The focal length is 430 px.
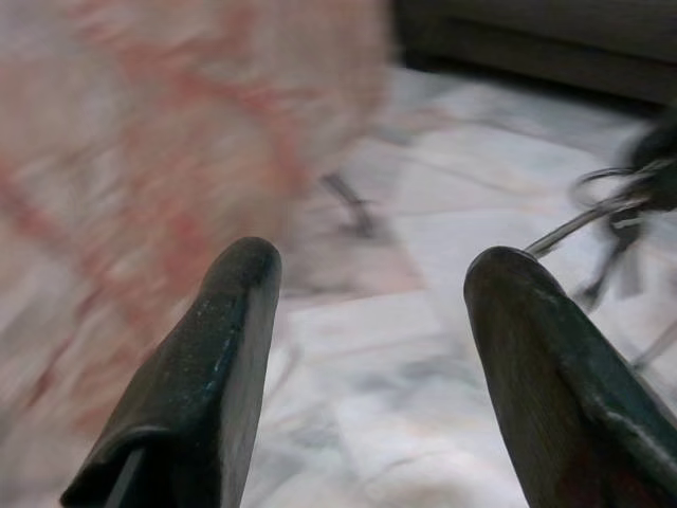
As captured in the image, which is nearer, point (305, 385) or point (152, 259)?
point (152, 259)

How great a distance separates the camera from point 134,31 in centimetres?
42.5

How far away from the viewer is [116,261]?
1.641ft

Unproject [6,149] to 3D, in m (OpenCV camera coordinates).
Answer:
(-0.288, -0.089, 0.365)

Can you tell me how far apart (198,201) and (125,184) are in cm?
11.7

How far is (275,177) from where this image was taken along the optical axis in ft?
2.371

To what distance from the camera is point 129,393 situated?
0.061 metres

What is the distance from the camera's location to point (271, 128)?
26.23 inches

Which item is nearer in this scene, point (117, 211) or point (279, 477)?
point (117, 211)

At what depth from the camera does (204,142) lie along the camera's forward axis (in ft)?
1.824

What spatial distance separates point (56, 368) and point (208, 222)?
257 mm

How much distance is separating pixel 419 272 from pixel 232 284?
0.938 metres

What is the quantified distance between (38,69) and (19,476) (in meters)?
0.815

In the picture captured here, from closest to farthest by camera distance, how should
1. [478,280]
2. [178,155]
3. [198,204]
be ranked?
[478,280], [178,155], [198,204]

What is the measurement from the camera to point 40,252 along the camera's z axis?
42.0cm

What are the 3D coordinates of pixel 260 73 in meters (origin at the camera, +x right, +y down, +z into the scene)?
(-0.115, -0.255, 0.603)

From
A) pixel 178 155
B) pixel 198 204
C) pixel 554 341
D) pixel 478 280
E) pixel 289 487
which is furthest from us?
pixel 289 487

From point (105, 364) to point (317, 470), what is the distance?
0.417 m

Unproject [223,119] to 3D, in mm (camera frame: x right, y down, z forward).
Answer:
(-159, -181, 571)

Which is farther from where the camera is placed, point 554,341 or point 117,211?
point 117,211

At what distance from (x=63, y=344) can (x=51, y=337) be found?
2.0 cm

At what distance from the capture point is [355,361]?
874mm

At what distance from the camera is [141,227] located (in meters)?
0.514
